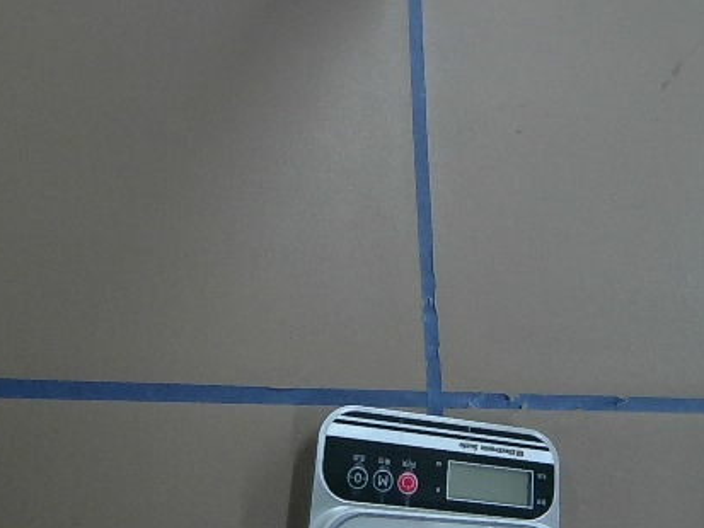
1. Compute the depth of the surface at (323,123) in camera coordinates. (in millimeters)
Looks like 503 mm.
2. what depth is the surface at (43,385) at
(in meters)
Its depth is about 0.411 m.
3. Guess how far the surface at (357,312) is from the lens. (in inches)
I'd say 18.7 in.
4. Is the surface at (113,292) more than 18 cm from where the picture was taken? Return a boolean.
true
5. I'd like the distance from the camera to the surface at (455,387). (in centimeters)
About 48.2 cm from the camera.
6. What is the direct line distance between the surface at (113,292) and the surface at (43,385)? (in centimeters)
Somewhere around 6.1 cm.
